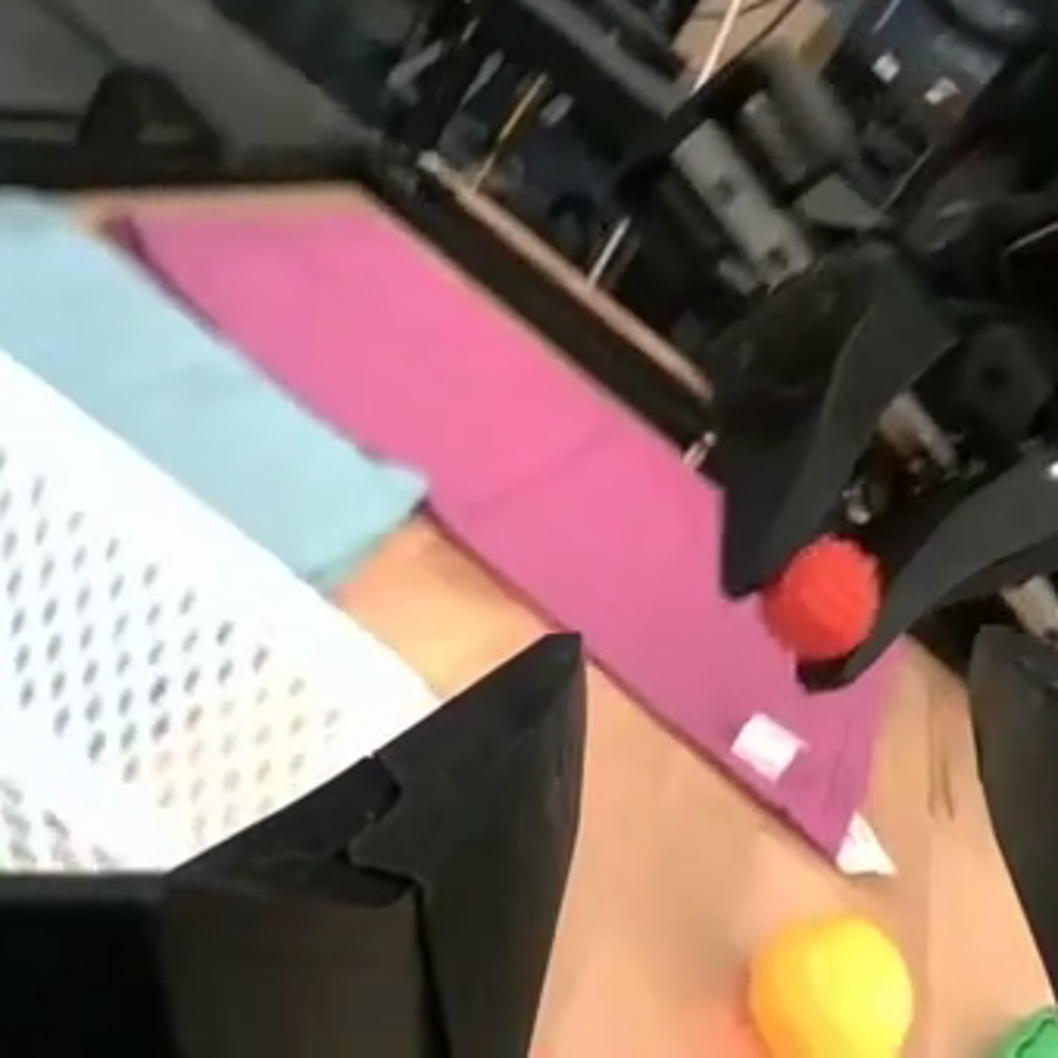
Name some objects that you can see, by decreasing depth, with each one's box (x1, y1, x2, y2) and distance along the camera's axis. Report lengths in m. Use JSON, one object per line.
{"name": "pink cloth", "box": [125, 209, 889, 852], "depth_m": 0.552}
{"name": "orange ball", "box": [749, 914, 914, 1058], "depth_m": 0.328}

